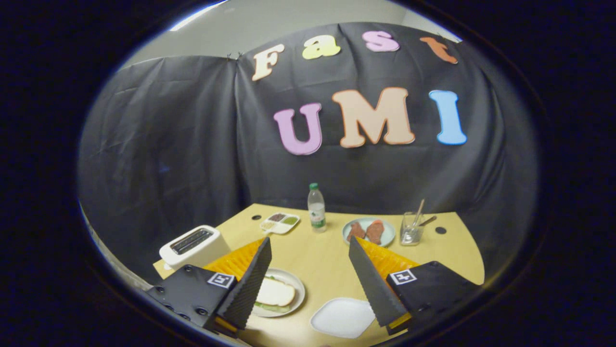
**Okay, the surface at (198, 264) versus the surface at (391, 265): which one's closer to the camera?**
The surface at (391, 265), I think.

**Okay, the surface at (192, 121) versus the surface at (210, 256): which one's closer to the camera?**
The surface at (210, 256), I think.

**Tell me the distance from the viewpoint to the surface at (368, 183). Give it in cm.**
About 71.9 centimetres from the camera.

**Give me the range from the camera to the surface at (343, 139). Give it in cm.**
69.0 centimetres.

**Where along the depth axis is the surface at (362, 78), counting from the camera (cm)?**
That's 53.8 centimetres.

**Estimate the true distance between the surface at (210, 256) and the surface at (391, 265). Give it in cm.**
About 44.2 centimetres, straight-line.

